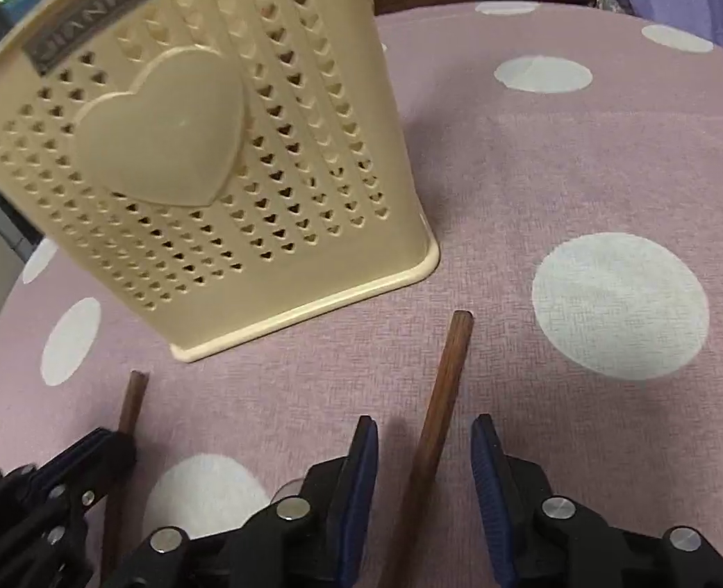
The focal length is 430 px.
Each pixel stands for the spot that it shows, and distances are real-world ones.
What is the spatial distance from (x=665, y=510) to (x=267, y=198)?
15.8cm

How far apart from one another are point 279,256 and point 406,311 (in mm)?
53

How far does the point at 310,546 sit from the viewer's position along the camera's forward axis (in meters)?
0.070

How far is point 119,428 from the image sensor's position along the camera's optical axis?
0.578 feet

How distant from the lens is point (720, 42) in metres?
0.371

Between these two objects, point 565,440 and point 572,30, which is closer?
point 565,440

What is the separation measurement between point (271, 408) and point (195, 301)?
5.3cm

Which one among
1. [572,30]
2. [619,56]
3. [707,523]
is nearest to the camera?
[707,523]

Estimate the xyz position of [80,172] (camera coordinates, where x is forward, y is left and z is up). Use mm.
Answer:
(109, 89, 39)

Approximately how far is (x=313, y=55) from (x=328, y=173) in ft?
0.132

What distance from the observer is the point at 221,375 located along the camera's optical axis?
0.178 metres

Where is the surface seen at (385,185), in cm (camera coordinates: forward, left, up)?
(13.9, -0.7, 3.6)

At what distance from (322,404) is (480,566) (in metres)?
0.080

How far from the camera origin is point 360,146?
126 mm

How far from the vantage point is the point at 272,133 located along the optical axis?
4.58 inches

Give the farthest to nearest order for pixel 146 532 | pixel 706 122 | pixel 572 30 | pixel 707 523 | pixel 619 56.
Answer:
pixel 572 30, pixel 619 56, pixel 706 122, pixel 146 532, pixel 707 523

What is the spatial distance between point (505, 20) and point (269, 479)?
1.410ft

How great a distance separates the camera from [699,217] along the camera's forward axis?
146 millimetres

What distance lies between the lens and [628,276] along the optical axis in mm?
142

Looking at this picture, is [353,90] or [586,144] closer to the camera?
[353,90]

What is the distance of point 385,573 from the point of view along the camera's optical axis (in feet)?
0.355

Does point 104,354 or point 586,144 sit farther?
point 104,354

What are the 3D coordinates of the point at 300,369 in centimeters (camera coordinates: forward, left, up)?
(16.6, 2.4, -2.9)
